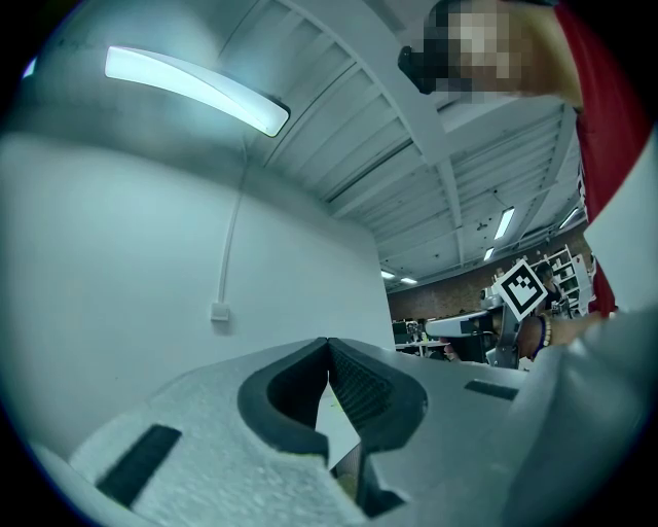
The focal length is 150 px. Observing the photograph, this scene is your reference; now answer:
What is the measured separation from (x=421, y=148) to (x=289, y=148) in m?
1.10

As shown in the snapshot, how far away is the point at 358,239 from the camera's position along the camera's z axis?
2101mm

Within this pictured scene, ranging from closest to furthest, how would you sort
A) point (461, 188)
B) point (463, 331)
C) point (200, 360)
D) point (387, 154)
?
point (463, 331), point (200, 360), point (387, 154), point (461, 188)

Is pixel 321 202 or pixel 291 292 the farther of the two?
pixel 321 202

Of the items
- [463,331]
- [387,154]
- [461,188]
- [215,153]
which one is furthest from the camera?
[461,188]

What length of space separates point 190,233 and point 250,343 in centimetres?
72.9

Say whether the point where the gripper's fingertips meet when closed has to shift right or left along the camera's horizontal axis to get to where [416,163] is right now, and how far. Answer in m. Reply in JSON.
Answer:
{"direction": "right", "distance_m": 0.790}

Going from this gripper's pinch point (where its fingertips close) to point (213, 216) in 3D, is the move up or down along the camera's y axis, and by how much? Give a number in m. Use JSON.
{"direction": "up", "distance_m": 0.341}

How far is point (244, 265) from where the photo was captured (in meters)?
0.91

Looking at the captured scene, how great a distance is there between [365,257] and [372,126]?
152.0 cm

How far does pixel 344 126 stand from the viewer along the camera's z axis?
100.4 centimetres

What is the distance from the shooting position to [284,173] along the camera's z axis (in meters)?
1.40

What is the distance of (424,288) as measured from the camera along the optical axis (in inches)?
184.41

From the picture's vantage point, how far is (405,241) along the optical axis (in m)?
2.94

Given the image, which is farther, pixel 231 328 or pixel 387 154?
pixel 387 154

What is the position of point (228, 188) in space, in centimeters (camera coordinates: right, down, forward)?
(-73.6, -53.9, 97.8)

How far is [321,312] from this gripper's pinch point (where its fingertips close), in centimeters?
117.5

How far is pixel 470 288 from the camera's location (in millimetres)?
3859

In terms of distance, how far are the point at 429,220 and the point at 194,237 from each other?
2956 millimetres

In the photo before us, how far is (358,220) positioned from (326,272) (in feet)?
3.97

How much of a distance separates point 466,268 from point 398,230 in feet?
12.11

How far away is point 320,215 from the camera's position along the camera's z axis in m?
1.66

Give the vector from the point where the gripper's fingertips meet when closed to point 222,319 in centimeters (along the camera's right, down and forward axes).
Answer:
(-55.6, 25.1, 58.1)

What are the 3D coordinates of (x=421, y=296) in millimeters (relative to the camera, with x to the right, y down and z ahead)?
(3112, 1195, 4663)

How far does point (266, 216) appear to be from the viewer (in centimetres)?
115.1

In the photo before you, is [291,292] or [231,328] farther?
[291,292]

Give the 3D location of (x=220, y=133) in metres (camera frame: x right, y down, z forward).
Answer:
(-0.869, -1.039, 0.890)
